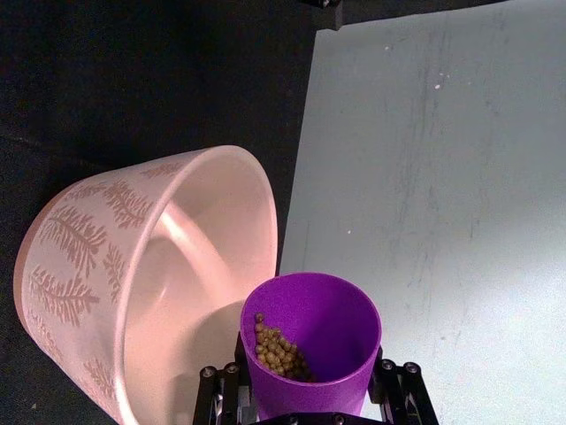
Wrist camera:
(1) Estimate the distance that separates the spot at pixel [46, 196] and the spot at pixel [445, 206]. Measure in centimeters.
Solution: About 67.6 centimeters.
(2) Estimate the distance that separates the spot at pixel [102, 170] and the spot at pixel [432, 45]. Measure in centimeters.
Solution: About 74.6 centimeters.
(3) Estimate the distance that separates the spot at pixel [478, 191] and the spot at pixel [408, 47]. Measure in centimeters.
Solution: About 33.6 centimeters.
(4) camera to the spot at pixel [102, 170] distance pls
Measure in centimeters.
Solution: About 18.4 centimeters.
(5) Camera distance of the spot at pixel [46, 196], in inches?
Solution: About 6.2 inches.
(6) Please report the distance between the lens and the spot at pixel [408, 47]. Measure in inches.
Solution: About 28.8 inches.
